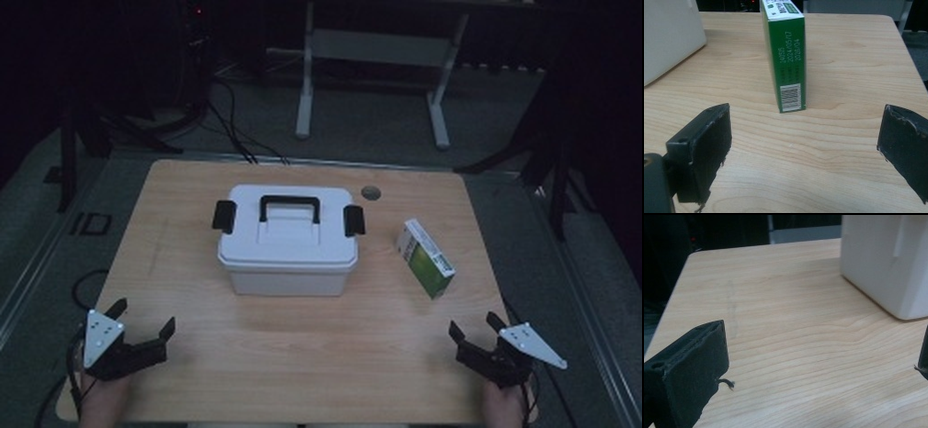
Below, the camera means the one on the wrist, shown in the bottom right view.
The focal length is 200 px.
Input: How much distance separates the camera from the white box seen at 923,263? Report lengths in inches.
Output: 6.7 inches
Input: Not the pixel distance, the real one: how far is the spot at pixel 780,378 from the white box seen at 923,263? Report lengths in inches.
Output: 6.4 inches
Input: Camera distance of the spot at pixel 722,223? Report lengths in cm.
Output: 155.8 centimetres
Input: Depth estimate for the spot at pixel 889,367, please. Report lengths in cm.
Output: 16.5 centimetres
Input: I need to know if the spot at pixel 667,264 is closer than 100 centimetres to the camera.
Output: no
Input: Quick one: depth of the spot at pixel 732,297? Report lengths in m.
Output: 0.287 metres
